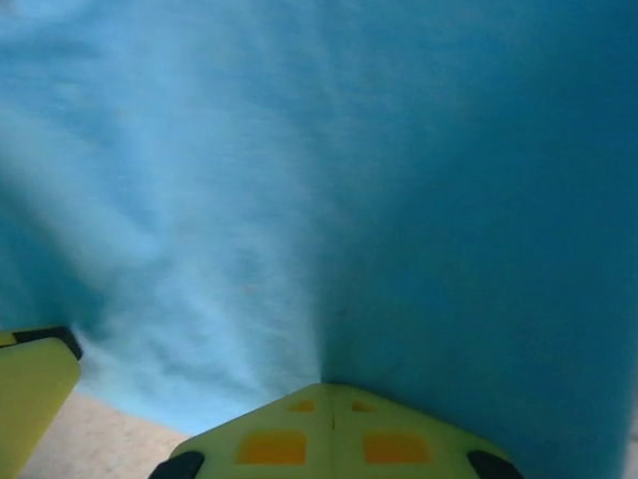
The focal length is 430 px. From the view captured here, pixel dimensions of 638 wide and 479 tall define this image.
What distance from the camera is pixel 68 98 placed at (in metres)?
0.117

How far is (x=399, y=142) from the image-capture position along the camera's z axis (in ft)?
0.244

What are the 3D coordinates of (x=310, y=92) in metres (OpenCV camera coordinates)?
(-0.002, -0.027, 0.078)

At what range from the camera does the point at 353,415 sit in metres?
0.074

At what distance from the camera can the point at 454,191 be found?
2.87 inches

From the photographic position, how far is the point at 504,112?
6.5 cm

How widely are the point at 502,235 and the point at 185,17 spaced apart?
2.94 inches

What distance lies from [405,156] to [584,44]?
3.0cm

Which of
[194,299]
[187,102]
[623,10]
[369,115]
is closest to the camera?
[623,10]

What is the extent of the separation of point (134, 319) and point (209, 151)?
0.071m

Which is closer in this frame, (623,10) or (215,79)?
(623,10)

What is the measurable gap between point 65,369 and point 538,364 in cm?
12.8

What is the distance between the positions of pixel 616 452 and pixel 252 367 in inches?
3.27

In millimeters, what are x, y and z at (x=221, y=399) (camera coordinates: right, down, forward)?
(-30, 49, 129)

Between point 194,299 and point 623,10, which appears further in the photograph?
point 194,299

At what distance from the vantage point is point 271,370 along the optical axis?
0.365 ft

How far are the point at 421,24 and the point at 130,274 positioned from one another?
10.8 cm

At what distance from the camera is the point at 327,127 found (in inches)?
3.11

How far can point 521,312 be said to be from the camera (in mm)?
75

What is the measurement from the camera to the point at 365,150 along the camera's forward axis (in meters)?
0.077

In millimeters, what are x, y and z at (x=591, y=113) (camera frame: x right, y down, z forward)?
(39, -18, 59)

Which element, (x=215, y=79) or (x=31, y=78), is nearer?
(x=215, y=79)

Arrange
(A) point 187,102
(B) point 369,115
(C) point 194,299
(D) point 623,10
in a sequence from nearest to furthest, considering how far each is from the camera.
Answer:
(D) point 623,10 → (B) point 369,115 → (A) point 187,102 → (C) point 194,299
